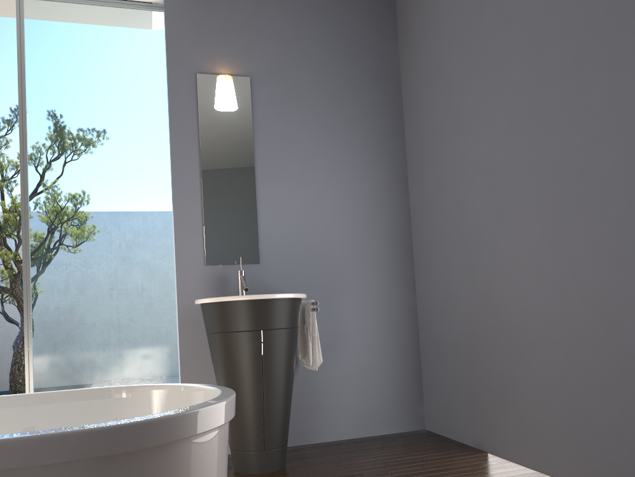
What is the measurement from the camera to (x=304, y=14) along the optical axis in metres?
4.10

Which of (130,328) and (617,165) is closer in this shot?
(617,165)

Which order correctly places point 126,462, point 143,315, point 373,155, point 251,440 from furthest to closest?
point 373,155 > point 143,315 > point 251,440 > point 126,462

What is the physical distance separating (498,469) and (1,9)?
419cm

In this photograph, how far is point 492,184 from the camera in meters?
3.16

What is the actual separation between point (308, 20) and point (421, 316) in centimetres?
223

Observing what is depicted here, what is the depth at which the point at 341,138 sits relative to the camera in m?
4.04

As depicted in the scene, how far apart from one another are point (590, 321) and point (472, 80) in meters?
1.59

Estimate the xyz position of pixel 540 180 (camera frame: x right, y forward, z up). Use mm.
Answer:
(1084, 2774, 281)

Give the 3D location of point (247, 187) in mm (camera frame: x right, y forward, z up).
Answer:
(-466, 3778, 339)

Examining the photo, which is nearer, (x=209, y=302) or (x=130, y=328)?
(x=209, y=302)

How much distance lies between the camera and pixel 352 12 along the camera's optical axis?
4.21m

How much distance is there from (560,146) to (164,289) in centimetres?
246

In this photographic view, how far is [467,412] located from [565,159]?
163 cm

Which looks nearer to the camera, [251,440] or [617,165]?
[617,165]

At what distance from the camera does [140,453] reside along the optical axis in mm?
1198

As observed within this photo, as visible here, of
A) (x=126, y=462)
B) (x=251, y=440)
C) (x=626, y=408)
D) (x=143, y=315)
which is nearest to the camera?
(x=126, y=462)

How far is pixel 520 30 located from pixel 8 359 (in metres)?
8.48

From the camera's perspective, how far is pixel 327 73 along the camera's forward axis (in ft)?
13.4

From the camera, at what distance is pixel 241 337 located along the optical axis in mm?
2985

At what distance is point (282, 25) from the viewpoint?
404cm

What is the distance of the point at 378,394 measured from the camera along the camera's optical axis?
12.6 feet

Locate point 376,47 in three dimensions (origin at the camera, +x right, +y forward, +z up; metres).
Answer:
(0.43, 4.23, 1.39)
